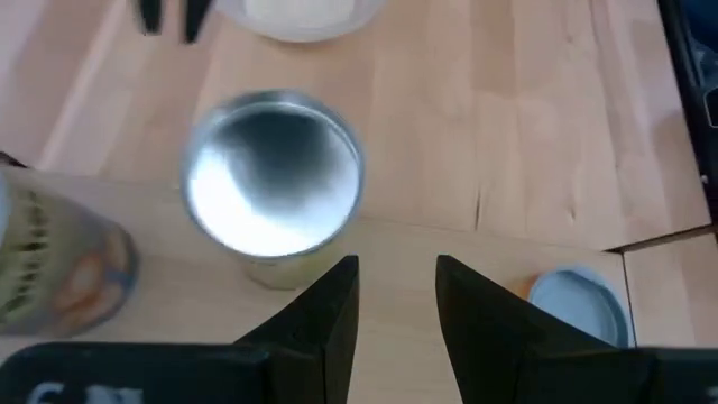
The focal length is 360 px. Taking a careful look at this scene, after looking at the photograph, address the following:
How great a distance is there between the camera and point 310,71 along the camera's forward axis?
0.321 meters

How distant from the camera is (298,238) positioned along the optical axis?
0.127 metres

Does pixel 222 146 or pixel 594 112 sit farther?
pixel 594 112

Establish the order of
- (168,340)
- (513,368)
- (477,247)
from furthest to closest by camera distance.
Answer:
1. (477,247)
2. (168,340)
3. (513,368)

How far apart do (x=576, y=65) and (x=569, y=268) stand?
0.862 ft

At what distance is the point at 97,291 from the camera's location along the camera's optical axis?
0.171 metres

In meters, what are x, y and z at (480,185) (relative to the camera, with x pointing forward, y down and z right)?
(0.308, -0.017, 0.101)

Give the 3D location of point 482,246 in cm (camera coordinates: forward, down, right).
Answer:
(24.3, 2.7, 8.1)

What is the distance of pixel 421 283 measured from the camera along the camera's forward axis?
8.97 inches

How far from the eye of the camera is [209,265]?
0.698 feet

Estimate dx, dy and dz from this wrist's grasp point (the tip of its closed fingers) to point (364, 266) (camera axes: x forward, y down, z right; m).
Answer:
(0.117, 0.018, -0.009)

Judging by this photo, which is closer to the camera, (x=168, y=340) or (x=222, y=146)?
(x=222, y=146)

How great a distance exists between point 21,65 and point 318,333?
365 mm

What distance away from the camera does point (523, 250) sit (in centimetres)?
24.6

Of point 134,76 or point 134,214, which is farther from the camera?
point 134,76

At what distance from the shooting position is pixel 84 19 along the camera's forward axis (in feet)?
0.998

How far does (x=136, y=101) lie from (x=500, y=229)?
311 mm

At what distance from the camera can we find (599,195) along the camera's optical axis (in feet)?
1.057

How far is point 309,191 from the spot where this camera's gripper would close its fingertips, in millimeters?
44

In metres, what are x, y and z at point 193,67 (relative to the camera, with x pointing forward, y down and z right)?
(0.305, -0.117, -0.142)

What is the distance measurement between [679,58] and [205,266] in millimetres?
517

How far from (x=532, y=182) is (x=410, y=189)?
11.2cm

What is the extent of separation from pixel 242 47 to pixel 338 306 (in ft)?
1.021

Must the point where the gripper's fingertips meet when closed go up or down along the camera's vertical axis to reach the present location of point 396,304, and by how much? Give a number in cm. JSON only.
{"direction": "down", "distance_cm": 4.1}

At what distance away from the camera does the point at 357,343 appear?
0.690ft

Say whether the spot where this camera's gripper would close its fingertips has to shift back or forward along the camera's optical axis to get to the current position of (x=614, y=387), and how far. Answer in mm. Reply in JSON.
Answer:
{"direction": "back", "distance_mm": 69}

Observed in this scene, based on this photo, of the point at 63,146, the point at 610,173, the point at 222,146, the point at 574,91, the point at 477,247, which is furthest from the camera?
the point at 574,91
